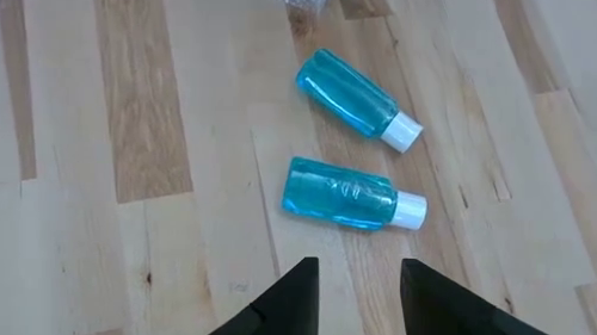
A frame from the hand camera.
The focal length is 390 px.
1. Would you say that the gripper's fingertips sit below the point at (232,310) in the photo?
no
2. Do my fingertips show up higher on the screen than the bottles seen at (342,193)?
no
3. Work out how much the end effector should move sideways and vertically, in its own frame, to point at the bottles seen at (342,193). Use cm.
0.1 cm to the right / 2.1 cm down
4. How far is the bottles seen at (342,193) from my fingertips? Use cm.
13.5 cm
